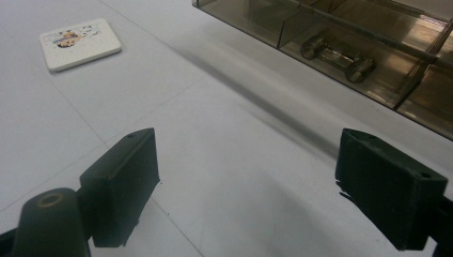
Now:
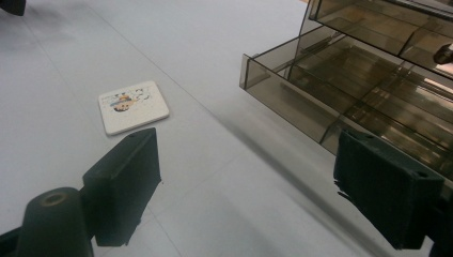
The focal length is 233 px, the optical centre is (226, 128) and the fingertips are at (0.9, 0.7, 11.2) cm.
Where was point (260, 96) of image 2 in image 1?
[218, 14]
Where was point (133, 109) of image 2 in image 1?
[80, 44]
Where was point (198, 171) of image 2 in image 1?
[153, 98]
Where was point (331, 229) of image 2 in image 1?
[295, 140]
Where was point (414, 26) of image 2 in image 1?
out of view
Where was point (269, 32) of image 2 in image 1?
out of view
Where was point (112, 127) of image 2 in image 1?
[56, 63]
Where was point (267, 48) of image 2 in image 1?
out of view
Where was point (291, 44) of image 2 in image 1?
out of view
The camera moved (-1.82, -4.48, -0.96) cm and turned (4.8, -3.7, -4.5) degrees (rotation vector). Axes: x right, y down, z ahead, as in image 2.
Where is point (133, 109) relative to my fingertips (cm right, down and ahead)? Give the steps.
In image 1: (80, 44)
Lens distortion: small
With the camera's turn undone = (80, 44) rotated by (-4.8, 3.7, 4.5) degrees = (109, 58)
Shift in y = 58 - 109 = -51 px
Pixels from centre = 58 - 128 = -70 px
Depth = (focal length * move down - pixels from centre * move ahead) / shift = (233 * (-4.48) - (-70) * (-0.96)) / (-51) = (-1043.84 - 67.2) / (-51) = -1111.04 / (-51) = 21.8 cm
Right of the camera = (x - centre x) * depth / focal length = (133 - 226) * 21.8 / 233 = -8.7 cm
Down from the camera = (y - centre y) * depth / focal length = (109 - 128) * 21.8 / 233 = -1.8 cm
From the fingertips = (right, down, depth) - fingertips = (-8.7, -1.8, 21.8) - (0.9, 0.7, 11.2) = (-9.6, -2.5, 10.6) cm
Is that point where the fingertips would close? no
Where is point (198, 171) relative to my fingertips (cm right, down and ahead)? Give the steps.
In image 1: (153, 98)
Lens distortion: small
With the camera's turn undone = (153, 98) rotated by (-4.8, 3.7, 4.5) degrees = (171, 113)
Shift in y = 113 - 171 = -58 px
Pixels from centre = 113 - 128 = -15 px
Depth = (focal length * move down - pixels from centre * move ahead) / shift = (233 * (-4.48) - (-15) * (-0.96)) / (-58) = (-1043.84 - 14.4) / (-58) = -1058.24 / (-58) = 18.2 cm
Right of the camera = (x - centre x) * depth / focal length = (198 - 226) * 18.2 / 233 = -2.2 cm
Down from the camera = (y - centre y) * depth / focal length = (171 - 128) * 18.2 / 233 = 3.4 cm
From the fingertips = (right, down, depth) - fingertips = (-2.2, 3.4, 18.2) - (0.9, 0.7, 11.2) = (-3.1, 2.7, 7.0) cm
Is that point where the fingertips would close? no
